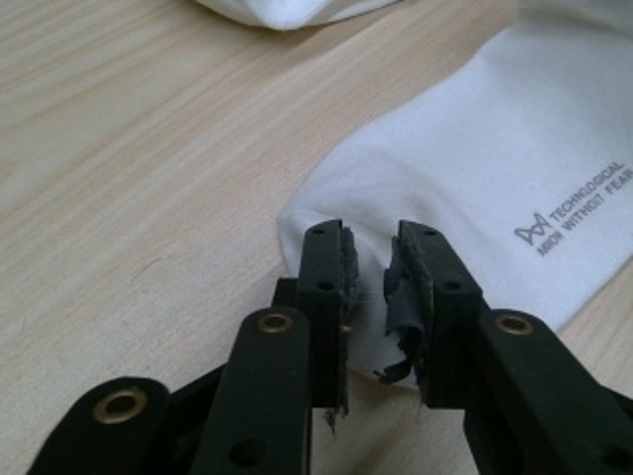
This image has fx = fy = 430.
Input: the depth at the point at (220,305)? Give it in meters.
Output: 0.113
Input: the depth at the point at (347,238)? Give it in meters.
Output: 0.094
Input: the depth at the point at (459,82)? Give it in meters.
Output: 0.147
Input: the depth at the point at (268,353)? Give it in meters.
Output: 0.063
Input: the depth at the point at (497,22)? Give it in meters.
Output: 0.169
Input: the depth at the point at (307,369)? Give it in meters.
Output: 0.061
